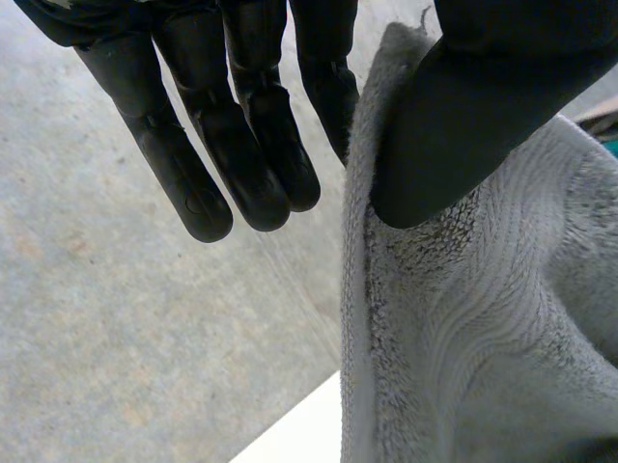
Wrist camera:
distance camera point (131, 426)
54.9 centimetres
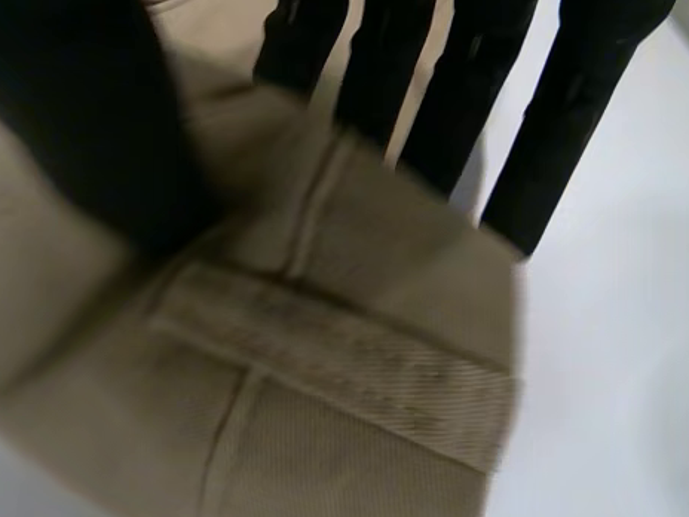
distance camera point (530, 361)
27.1 centimetres
